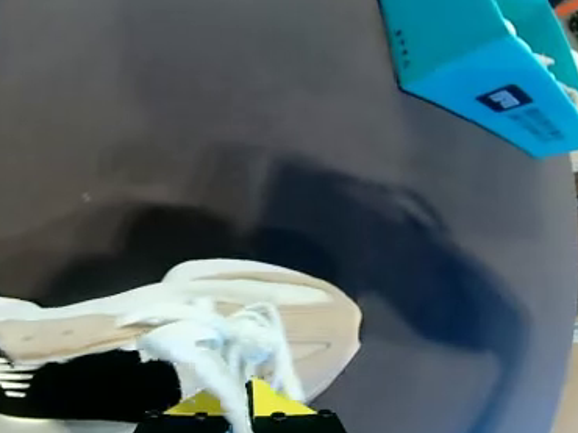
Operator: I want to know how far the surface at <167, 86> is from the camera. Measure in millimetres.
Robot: About 213 millimetres.
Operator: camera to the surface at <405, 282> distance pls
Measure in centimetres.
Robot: About 28.5 centimetres.
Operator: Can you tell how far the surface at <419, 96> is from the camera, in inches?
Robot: About 12.5 inches.
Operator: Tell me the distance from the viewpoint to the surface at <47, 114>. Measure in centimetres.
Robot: About 17.5 centimetres.
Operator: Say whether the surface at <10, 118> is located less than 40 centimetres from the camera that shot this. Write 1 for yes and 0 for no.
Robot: 1
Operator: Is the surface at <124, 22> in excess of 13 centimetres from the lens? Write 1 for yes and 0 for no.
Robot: 1
